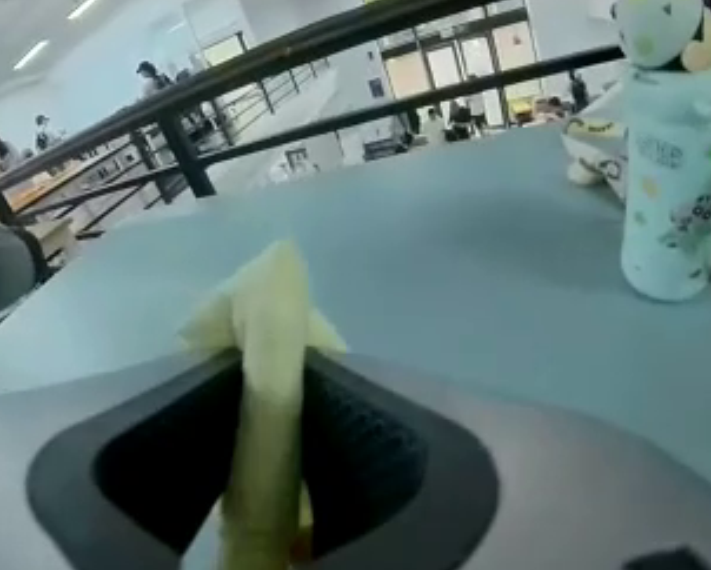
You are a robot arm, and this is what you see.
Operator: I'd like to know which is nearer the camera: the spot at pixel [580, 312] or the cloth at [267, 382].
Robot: When the spot at pixel [580, 312] and the cloth at [267, 382] are compared by distance to the camera, the closer is the cloth at [267, 382].
